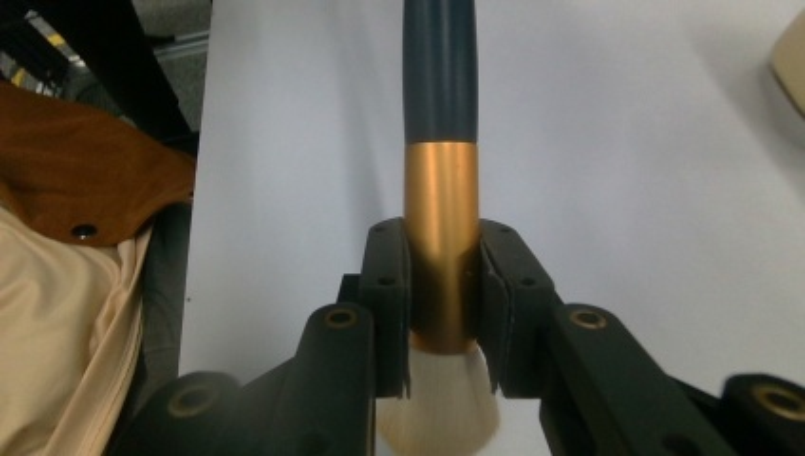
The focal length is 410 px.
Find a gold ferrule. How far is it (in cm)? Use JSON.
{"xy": [443, 230], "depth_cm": 7.7}
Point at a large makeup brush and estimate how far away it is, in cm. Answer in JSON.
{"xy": [439, 422], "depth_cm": 7.7}
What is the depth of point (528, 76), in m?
0.239
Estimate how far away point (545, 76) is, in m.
0.238
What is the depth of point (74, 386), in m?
0.224
